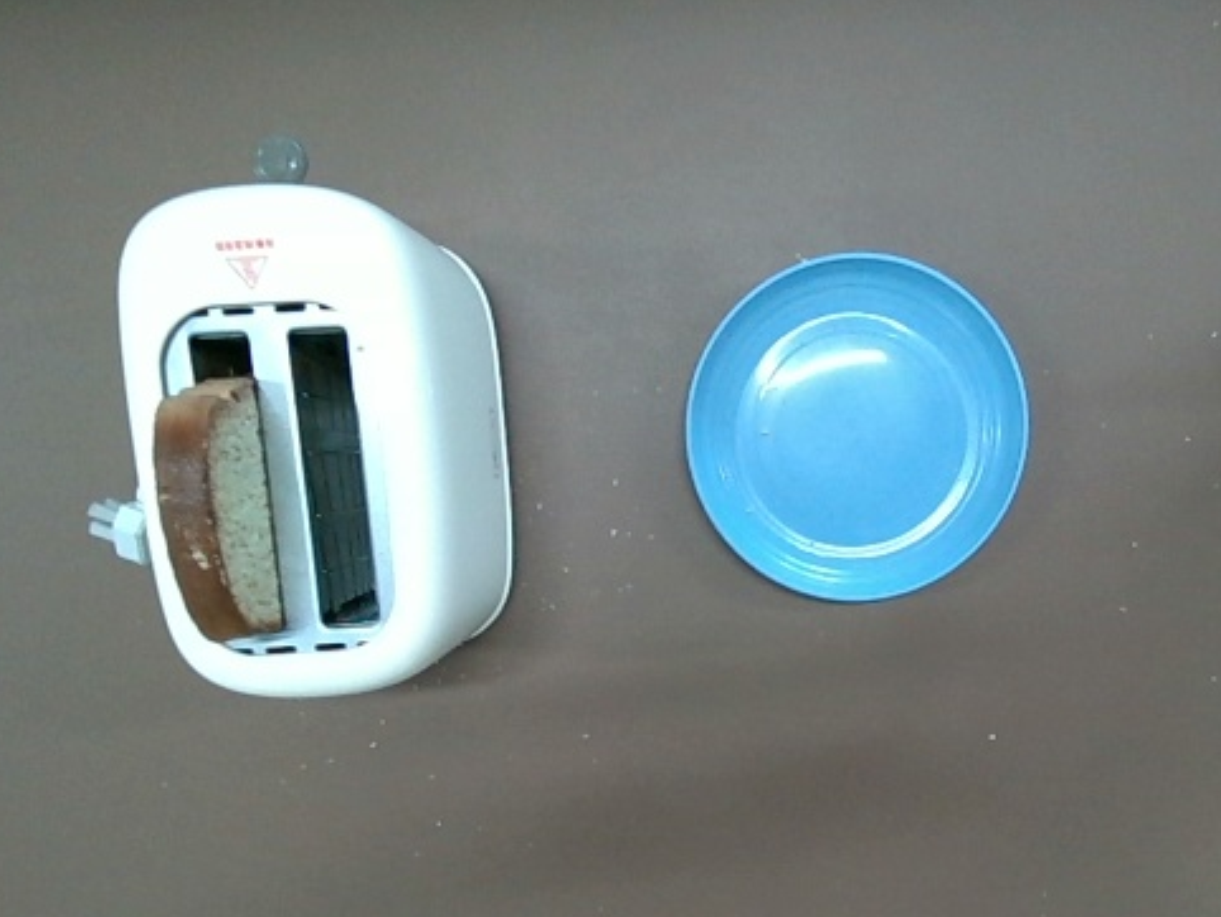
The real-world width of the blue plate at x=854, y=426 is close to 0.197 metres.
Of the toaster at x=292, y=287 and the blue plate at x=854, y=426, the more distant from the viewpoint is the blue plate.
